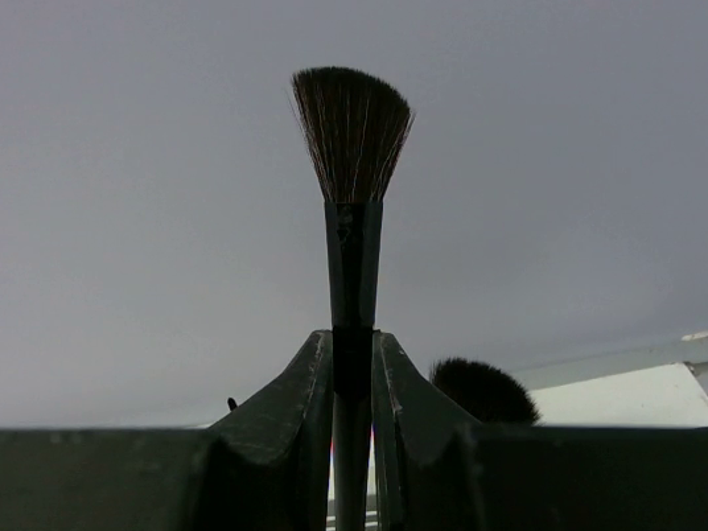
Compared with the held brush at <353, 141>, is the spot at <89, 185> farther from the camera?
yes

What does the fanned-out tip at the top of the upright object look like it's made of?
It looks like it's made of fine, dark brown or black bristles.

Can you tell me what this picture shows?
A dark gripper holds a black-handled brush with an angled, fanned-out head upright against a plain greyish wall, with another fuzzy dark tip poking up behind it.

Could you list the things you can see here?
I can see a dark makeup-style brush between two dark gripper fingers, a second dark bristly tip behind them, a white surface and a plain grey wall.

